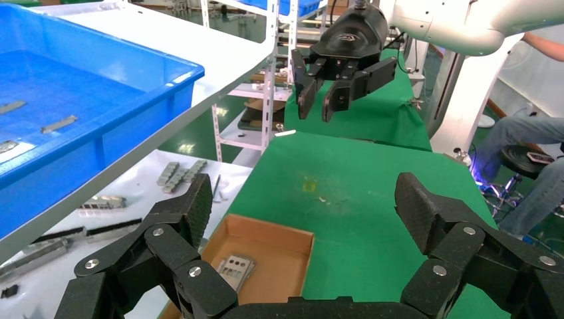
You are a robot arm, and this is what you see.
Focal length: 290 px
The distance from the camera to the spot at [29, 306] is 0.57 m.
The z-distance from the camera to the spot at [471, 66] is 1.64 m.
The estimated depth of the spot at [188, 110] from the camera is 0.43 m.
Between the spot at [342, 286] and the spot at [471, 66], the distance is 1.67 m.
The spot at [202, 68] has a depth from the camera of 0.42 m.
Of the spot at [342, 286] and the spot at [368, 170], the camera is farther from the spot at [368, 170].
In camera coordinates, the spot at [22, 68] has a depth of 0.45 m.
